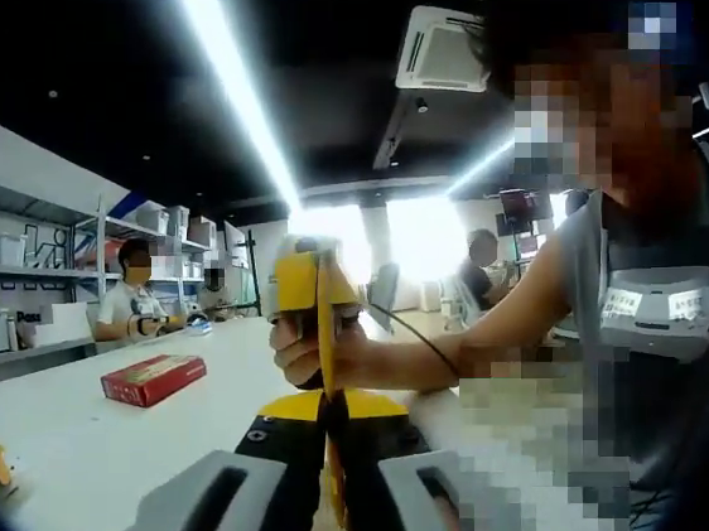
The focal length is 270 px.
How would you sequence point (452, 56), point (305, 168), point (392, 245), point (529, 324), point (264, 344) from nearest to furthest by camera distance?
point (529, 324) → point (264, 344) → point (452, 56) → point (305, 168) → point (392, 245)

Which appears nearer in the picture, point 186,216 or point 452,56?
point 452,56

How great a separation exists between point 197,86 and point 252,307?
2.086m

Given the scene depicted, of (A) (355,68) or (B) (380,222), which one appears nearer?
(A) (355,68)

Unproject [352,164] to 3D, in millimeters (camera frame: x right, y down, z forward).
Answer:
(-21, -1638, 4131)

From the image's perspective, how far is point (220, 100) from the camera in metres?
1.977

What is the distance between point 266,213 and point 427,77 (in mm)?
4084

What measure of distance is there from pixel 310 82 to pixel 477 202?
4.163 meters

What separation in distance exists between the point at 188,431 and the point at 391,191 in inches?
205.65

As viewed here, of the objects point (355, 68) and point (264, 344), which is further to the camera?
point (355, 68)

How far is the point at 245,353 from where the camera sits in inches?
30.06

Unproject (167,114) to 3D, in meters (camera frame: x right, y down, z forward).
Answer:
(-1.829, -1.513, 1.836)

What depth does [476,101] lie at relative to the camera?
2.563 metres

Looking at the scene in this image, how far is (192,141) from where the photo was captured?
244.9 cm

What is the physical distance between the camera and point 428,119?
300.2 cm

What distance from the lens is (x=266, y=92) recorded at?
2.154 m

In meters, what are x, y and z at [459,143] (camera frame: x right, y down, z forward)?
(1.667, -1.908, 3.645)

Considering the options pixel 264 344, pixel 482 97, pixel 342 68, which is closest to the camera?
pixel 264 344

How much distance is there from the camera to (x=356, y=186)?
461.7 centimetres

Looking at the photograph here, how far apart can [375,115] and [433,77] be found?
1.235 m

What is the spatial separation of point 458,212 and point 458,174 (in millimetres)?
776

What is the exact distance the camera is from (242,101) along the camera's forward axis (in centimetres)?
187.5

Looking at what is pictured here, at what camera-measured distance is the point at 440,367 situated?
1.076 ft
